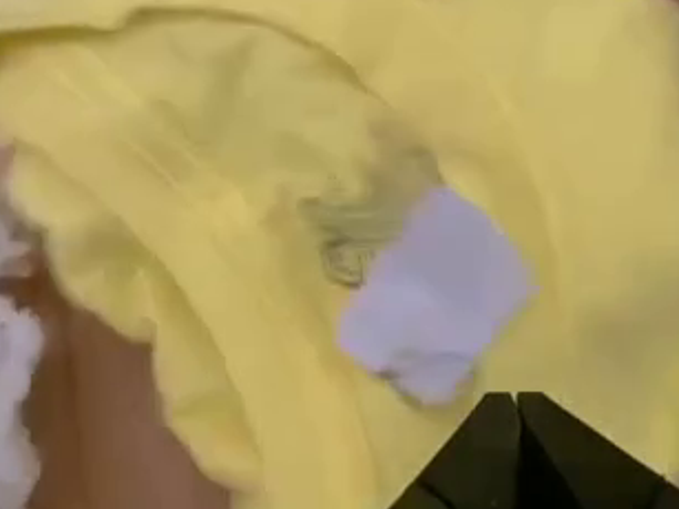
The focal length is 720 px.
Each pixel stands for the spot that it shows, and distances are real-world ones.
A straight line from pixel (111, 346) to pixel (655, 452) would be 0.171 meters long.
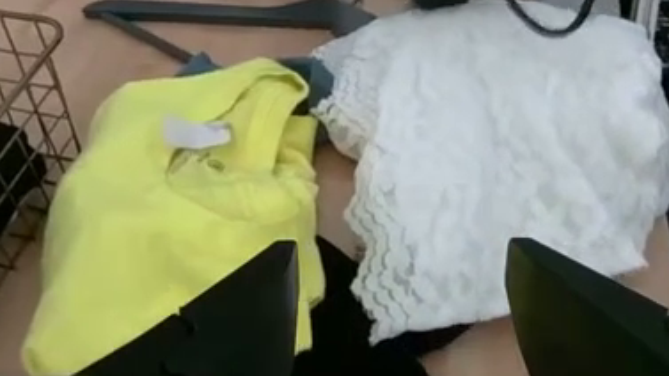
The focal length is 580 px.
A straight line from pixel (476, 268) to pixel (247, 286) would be 0.307 meters long.
